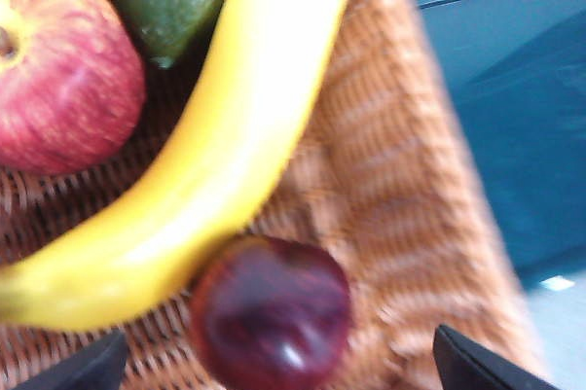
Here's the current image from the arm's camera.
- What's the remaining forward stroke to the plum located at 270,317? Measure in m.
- Around 0.015 m forward.
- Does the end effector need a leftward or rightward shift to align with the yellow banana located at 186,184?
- Left, as far as I can tell.
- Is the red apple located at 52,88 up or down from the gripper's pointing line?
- Move up.
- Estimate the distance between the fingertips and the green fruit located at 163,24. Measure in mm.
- approx 121 mm
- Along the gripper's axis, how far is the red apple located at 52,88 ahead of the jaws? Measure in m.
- Around 0.033 m to go.
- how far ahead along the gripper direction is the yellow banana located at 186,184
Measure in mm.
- Roughly 47 mm.
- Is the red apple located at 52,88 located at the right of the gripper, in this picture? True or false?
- False
